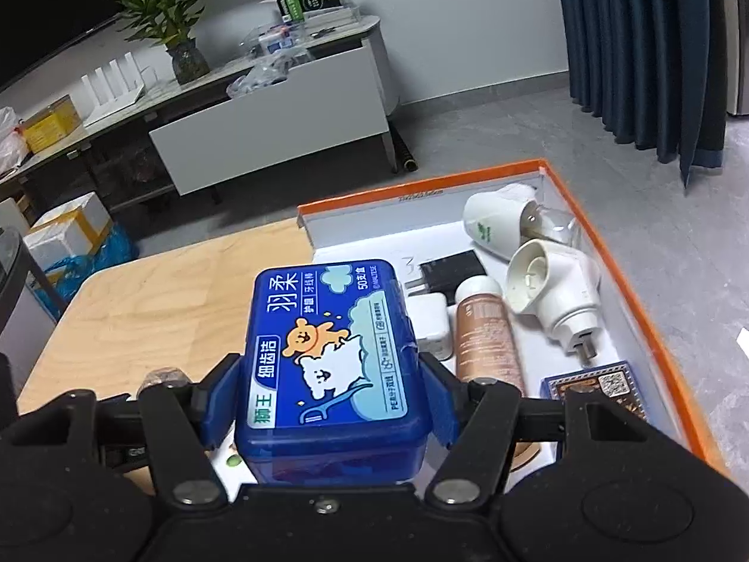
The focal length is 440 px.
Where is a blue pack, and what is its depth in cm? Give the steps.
Location: (331, 399)
Endpoints: (240, 377), (418, 369)
Size in pixels = √((418 - 240)² + (377 - 369)²) = 178 px
Physical size ≈ 5.0 cm
Depth = focal length × physical size / size in pixels = 440 × 5.0 / 178 = 12.4 cm
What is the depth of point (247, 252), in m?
0.46
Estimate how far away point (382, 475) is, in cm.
11.0
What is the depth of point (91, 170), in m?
1.24
